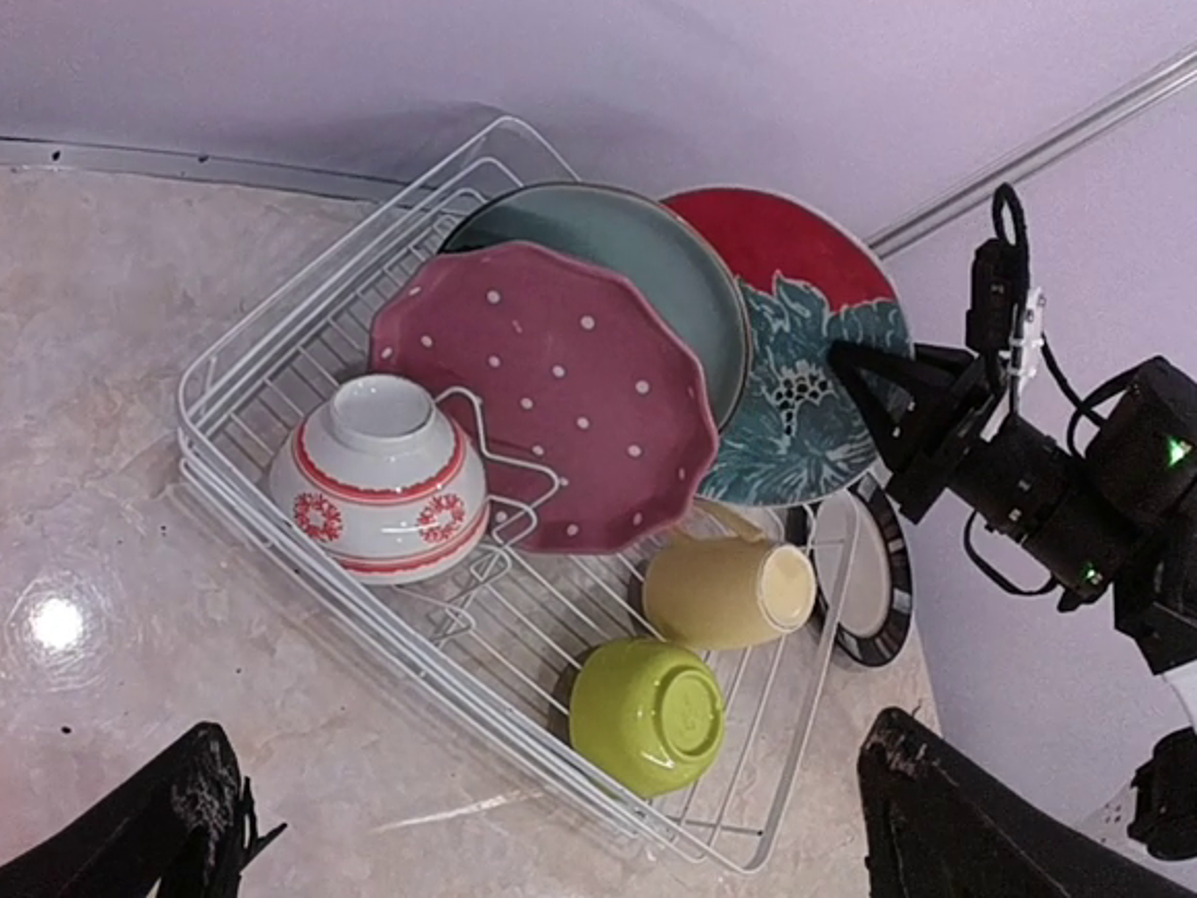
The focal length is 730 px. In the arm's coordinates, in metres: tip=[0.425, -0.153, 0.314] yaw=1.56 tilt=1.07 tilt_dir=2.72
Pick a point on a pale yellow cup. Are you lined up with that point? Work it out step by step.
Pale yellow cup: pixel (717, 593)
Going straight down, the gripper lands at: (189, 738)
Offset right in the picture ≈ 0.293 m
Offset up in the picture ≈ 0.100 m
Picture right, in the arm's axes = (cos(yaw), sin(yaw)) = (cos(1.56), sin(1.56)) = (0.011, 1.000)
Picture up, in the arm's axes = (-sin(yaw), cos(yaw)) = (-1.000, 0.011)
Move = offset right × picture right + offset up × picture up = 0.293 × (0.011, 1.000) + 0.100 × (-1.000, 0.011) = (-0.097, 0.294) m
New position = tip + move = (0.425, -0.153) + (-0.097, 0.294) = (0.328, 0.141) m
Length of the move = √((-0.097)² + 0.294²) = 0.310 m
Lined up (within 0.02 m)? 0.310 ≥ 0.02, so no
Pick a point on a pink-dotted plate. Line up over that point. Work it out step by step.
Pink-dotted plate: pixel (589, 387)
Going straight down, the gripper lands at: (189, 738)
Offset right in the picture ≈ 0.152 m
Offset up in the picture ≈ 0.184 m
Picture right, in the arm's axes = (cos(yaw), sin(yaw)) = (cos(1.56), sin(1.56)) = (0.011, 1.000)
Picture up, in the arm's axes = (-sin(yaw), cos(yaw)) = (-1.000, 0.011)
Move = offset right × picture right + offset up × picture up = 0.152 × (0.011, 1.000) + 0.184 × (-1.000, 0.011) = (-0.182, 0.154) m
New position = tip + move = (0.425, -0.153) + (-0.182, 0.154) = (0.243, 0.001) m
Length of the move = √((-0.182)² + 0.154²) = 0.238 m
Lined up to begin with (within 0.02 m)? 0.238 ≥ 0.02, so no
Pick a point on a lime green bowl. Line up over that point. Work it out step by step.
Lime green bowl: pixel (644, 707)
Going straight down, the gripper lands at: (189, 738)
Offset right in the picture ≈ 0.242 m
Offset up in the picture ≈ 0.030 m
Picture right, in the arm's axes = (cos(yaw), sin(yaw)) = (cos(1.56), sin(1.56)) = (0.011, 1.000)
Picture up, in the arm's axes = (-sin(yaw), cos(yaw)) = (-1.000, 0.011)
Move = offset right × picture right + offset up × picture up = 0.242 × (0.011, 1.000) + 0.030 × (-1.000, 0.011) = (-0.027, 0.242) m
New position = tip + move = (0.425, -0.153) + (-0.027, 0.242) = (0.398, 0.089) m
Length of the move = √((-0.027)² + 0.242²) = 0.244 m
Lined up to begin with (within 0.02 m)? 0.244 ≥ 0.02, so no
